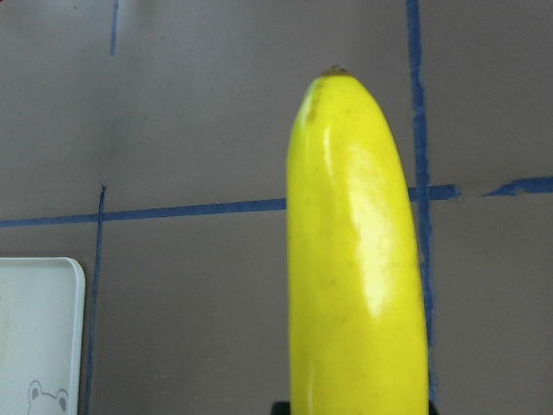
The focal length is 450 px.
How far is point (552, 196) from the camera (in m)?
0.268
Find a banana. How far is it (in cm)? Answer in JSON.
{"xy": [356, 312], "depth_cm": 11.2}
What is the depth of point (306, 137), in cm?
13.4
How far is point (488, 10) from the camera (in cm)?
30.6
